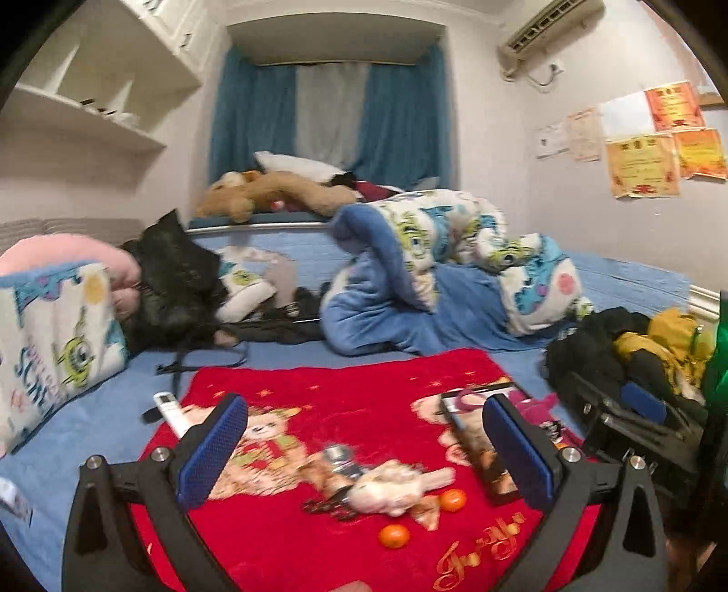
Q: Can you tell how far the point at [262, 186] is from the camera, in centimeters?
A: 127.2 centimeters.
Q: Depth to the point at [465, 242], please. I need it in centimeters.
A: 123.1 centimeters.
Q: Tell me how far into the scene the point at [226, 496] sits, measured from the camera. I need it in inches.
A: 13.1 inches.
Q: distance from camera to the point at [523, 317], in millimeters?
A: 933 millimeters.
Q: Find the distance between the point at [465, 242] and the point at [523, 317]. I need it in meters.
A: 0.476 meters.
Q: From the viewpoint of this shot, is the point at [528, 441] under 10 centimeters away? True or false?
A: True.
